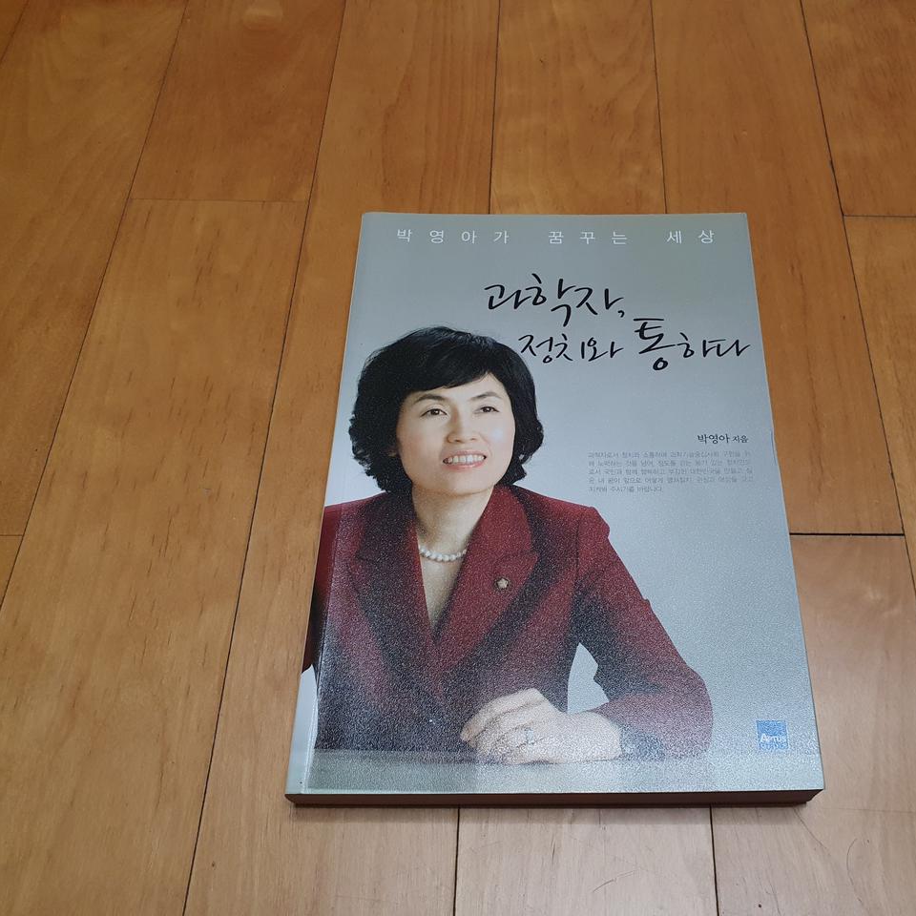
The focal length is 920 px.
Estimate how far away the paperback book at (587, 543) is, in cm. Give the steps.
Endpoints: (553, 215), (553, 802)
True size: about 20.5 cm
Size in the image = 802 - 215 = 587 px
Distance from the camera = focal length * true size / size in the image = 920 * 20.5 / 587 = 32.1 cm
